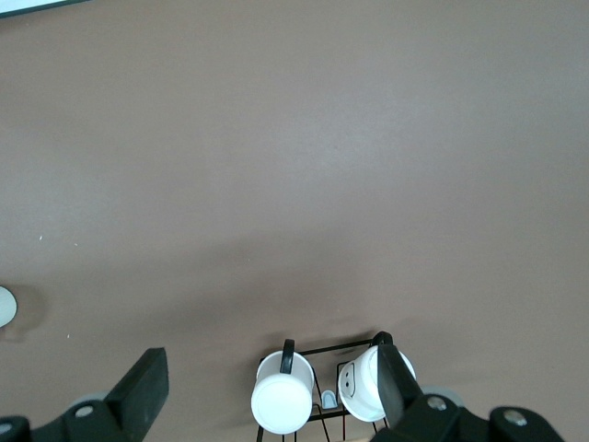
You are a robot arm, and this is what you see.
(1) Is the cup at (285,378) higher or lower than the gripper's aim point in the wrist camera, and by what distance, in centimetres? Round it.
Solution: Just 20 centimetres down.
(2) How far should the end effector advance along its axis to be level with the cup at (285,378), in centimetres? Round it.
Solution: Around 33 centimetres to go.
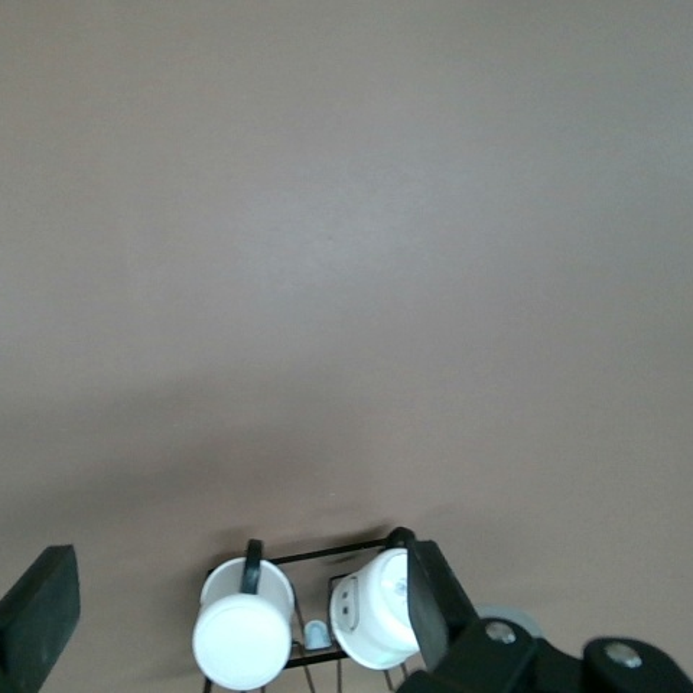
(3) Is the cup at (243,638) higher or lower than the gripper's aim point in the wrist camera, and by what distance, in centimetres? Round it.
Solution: Just 24 centimetres down.
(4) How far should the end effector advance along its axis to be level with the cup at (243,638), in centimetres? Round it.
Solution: Around 31 centimetres to go.
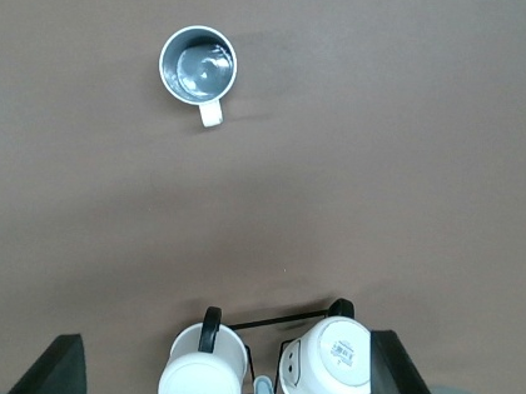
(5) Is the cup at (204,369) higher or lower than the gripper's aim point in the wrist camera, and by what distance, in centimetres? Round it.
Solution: Just 20 centimetres down.
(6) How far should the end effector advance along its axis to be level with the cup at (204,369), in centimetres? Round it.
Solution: Around 33 centimetres to go.
